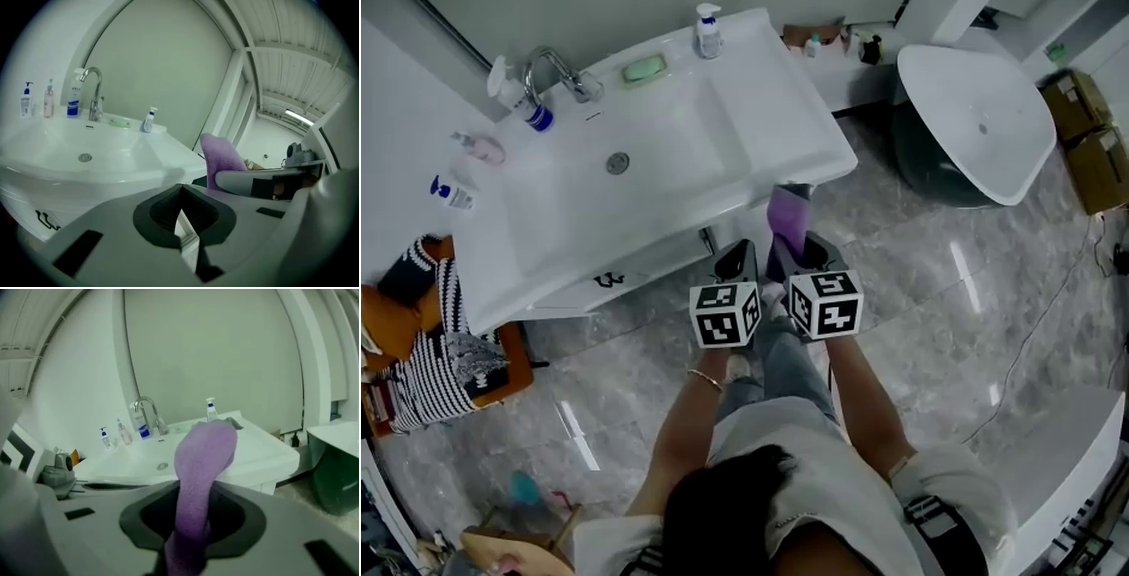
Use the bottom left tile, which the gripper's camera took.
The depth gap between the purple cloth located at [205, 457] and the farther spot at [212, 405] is 17 in.
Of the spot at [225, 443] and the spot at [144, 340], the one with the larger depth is the spot at [144, 340].
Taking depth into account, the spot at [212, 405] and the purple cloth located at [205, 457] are 19 in apart.
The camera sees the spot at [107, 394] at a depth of 29 in.
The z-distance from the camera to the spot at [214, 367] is 27 in.
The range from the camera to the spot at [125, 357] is 30 in.
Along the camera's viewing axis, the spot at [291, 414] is 26 in out.
